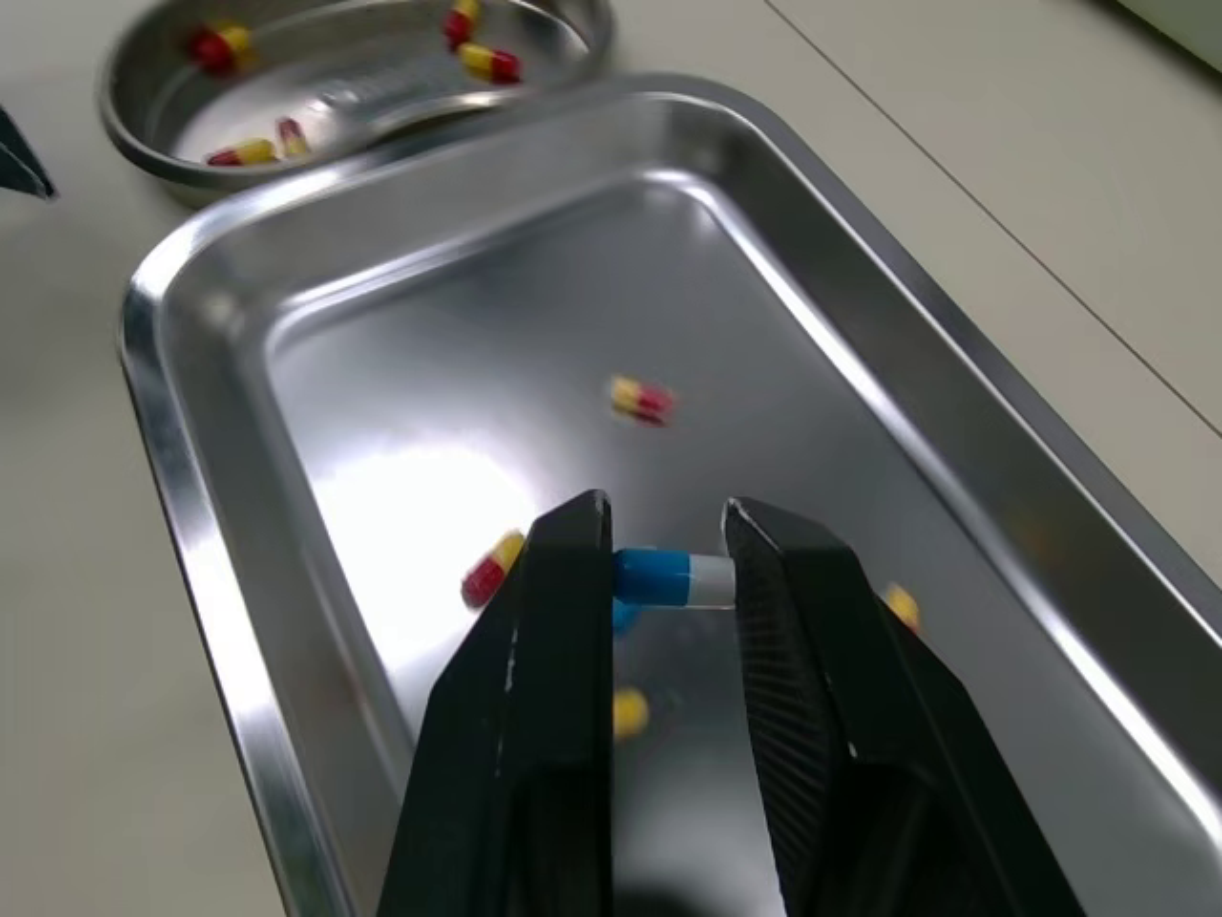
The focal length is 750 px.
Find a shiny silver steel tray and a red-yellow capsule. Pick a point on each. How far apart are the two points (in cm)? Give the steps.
Shiny silver steel tray: pixel (375, 344), depth ~ 22.5 cm
Red-yellow capsule: pixel (243, 148), depth ~ 25.5 cm
Difference in the image plane ~ 9.2 cm
Depth difference = 25.5 - 22.5 = 3.0 cm
Straight-line distance = sqrt(difference in the image plane**2 + depth difference**2) = sqrt(9.2**2 + 3.0**2) = 9.7 cm
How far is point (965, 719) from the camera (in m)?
0.06
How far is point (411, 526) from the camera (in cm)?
19.9
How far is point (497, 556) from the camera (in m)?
0.19
